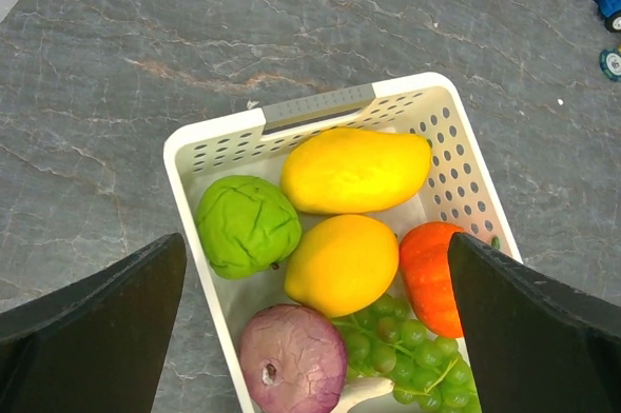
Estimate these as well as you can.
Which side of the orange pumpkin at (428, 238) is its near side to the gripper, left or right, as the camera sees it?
Left
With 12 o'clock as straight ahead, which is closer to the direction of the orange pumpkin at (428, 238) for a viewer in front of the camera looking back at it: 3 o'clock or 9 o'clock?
9 o'clock
